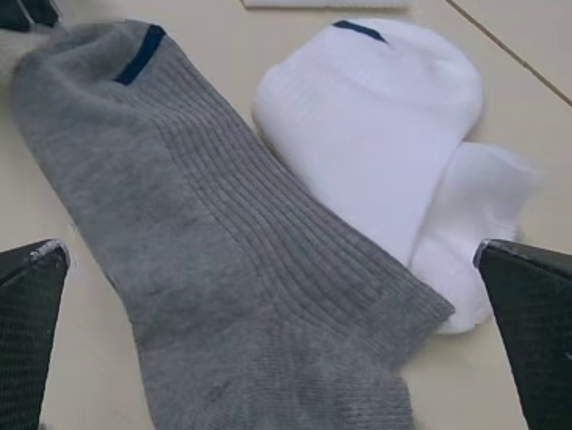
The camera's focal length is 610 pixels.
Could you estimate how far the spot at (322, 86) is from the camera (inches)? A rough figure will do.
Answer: 10 inches.
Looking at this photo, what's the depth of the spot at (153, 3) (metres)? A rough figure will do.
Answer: 0.28 metres.
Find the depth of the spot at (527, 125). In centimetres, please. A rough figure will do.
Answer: 28 centimetres.
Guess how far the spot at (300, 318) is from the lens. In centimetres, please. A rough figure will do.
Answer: 19 centimetres.
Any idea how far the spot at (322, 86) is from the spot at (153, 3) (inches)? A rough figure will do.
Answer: 4 inches.
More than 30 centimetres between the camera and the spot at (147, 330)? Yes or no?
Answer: No.
